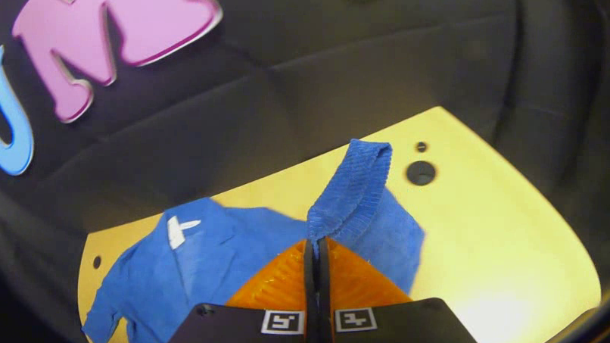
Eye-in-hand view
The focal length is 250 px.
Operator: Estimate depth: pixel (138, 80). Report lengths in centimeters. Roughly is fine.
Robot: 25 cm from the camera.
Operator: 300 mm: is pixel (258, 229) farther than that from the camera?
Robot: Yep.
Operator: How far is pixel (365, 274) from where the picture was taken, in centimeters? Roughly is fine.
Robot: It's roughly 10 cm from the lens.
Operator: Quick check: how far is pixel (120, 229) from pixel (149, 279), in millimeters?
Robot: I get 263 mm.
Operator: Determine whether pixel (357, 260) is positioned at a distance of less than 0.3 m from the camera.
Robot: Yep.
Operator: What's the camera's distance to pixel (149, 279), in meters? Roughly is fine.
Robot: Estimated at 0.37 m.
